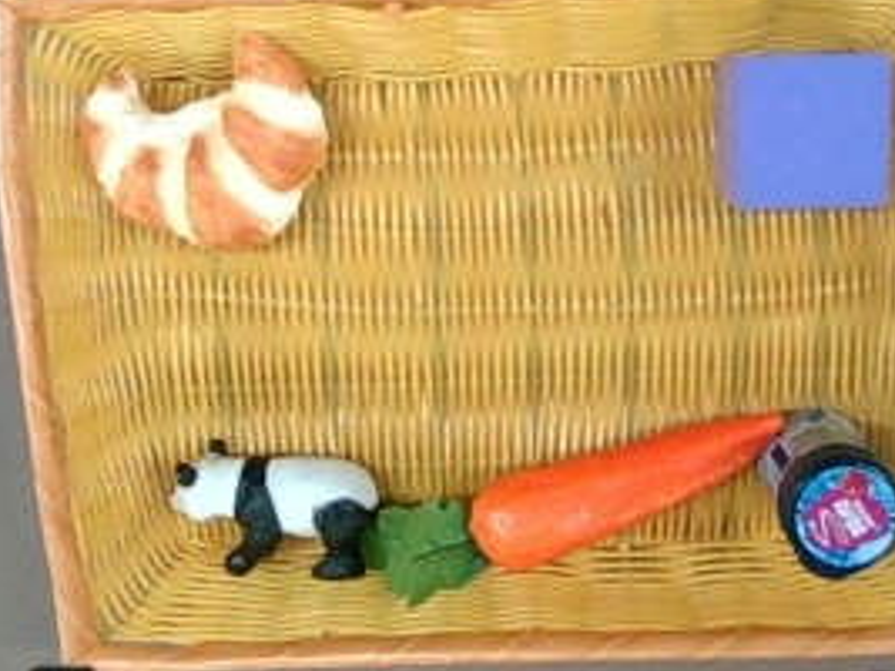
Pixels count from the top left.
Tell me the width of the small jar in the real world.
Maybe 4.6 centimeters.
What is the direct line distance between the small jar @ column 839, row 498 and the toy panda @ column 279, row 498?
About 23.8 centimeters apart.
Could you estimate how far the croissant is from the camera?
The depth is 53.0 centimeters.
